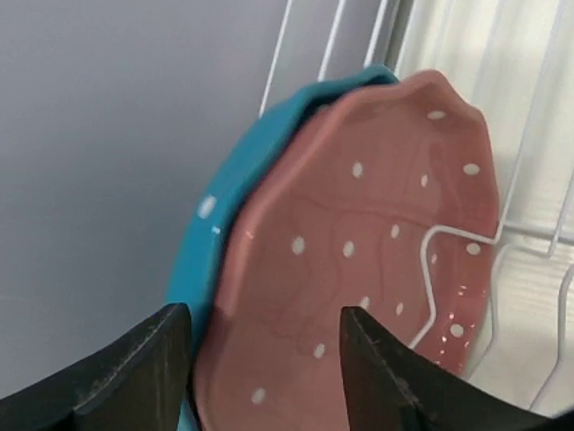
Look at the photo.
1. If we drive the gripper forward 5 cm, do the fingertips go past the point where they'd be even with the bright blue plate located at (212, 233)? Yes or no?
yes
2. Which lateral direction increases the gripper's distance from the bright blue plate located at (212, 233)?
right
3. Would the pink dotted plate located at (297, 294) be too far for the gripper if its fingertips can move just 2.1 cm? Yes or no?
yes
